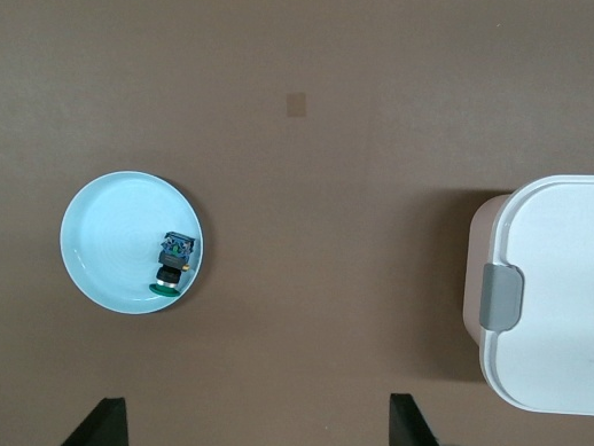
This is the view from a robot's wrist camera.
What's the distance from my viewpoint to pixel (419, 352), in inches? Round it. 23
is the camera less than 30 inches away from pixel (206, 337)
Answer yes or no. yes
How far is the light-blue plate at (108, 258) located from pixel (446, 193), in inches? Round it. 18
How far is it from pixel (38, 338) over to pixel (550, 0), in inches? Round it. 31
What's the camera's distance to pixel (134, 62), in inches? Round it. 22
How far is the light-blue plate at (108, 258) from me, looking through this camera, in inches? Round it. 23
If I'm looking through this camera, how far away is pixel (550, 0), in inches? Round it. 22
